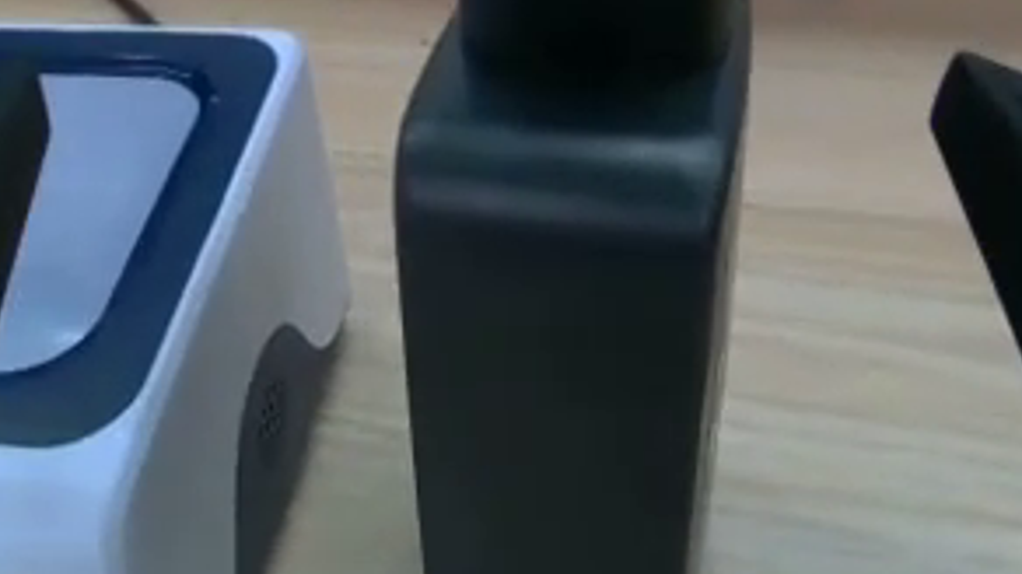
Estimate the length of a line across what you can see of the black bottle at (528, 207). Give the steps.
Physical size ≈ 3.3 cm
Opposite edges: (396, 206), (735, 209)
Size in the image = √((735 - 396)² + (209 - 206)²) = 339 px
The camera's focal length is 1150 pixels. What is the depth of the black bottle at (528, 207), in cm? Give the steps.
Depth = focal length · physical size / size in the image = 1150 · 3.3 / 339 = 11.2 cm
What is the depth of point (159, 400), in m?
0.146
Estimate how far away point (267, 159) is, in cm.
18.4
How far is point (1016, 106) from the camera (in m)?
0.108
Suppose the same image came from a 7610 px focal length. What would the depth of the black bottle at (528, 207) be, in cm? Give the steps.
Depth = focal length · physical size / size in the image = 7610 · 3.3 / 339 = 74.1 cm
